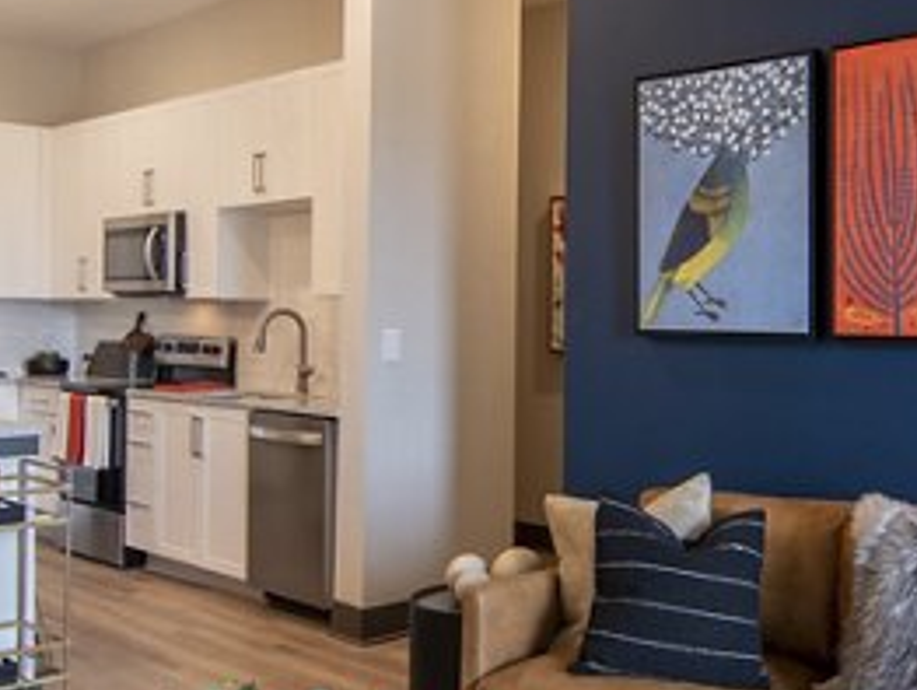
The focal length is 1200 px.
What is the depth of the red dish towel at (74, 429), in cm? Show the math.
Edges: (77, 392), (74, 465)
Physical size ≈ 39.4 cm
Size in pixels = √((77 - 74)² + (465 - 392)²) = 73 px
Distance = focal length × physical size / size in pixels = 1200 × 39.4 / 73 = 647.7 cm
